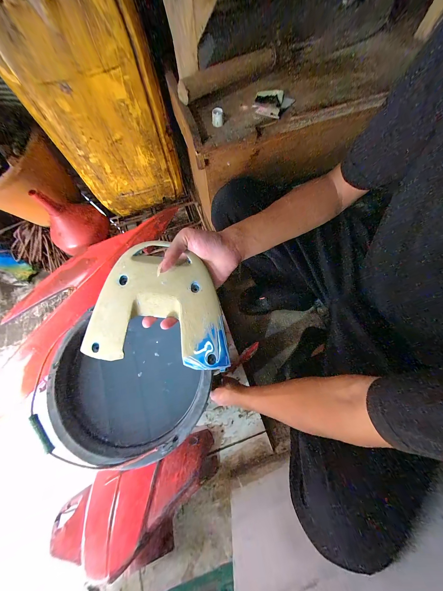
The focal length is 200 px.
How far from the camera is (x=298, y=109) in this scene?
31.9 centimetres

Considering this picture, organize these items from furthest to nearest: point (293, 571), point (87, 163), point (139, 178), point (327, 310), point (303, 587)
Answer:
point (327, 310), point (139, 178), point (87, 163), point (293, 571), point (303, 587)

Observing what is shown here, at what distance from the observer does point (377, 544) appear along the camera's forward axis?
22.8 centimetres

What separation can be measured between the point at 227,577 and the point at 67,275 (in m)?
0.771

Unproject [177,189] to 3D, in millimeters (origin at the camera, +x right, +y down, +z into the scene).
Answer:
(-121, -293, 542)

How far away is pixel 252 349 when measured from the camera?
0.610 metres

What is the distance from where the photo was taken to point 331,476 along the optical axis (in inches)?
11.62

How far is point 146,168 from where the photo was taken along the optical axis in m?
0.443

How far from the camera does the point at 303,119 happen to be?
1.077 feet

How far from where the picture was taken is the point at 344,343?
0.552 meters

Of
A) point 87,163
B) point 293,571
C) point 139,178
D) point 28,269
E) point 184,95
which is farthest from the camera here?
point 28,269

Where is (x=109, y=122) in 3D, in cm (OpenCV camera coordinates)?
(-19.8, -30.5, 34.6)

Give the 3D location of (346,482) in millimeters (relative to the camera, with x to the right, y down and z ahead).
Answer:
(180, 271, 284)

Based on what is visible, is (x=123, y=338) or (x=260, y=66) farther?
(x=260, y=66)

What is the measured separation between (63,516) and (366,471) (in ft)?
2.254

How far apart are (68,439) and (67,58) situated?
23.35 inches

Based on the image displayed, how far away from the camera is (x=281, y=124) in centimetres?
32.2

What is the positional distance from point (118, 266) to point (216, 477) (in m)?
0.596

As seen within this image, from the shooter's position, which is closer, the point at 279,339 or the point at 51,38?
the point at 51,38

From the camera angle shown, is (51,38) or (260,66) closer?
(51,38)

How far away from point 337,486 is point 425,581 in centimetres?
9.5

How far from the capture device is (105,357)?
273mm

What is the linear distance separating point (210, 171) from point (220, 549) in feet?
2.773
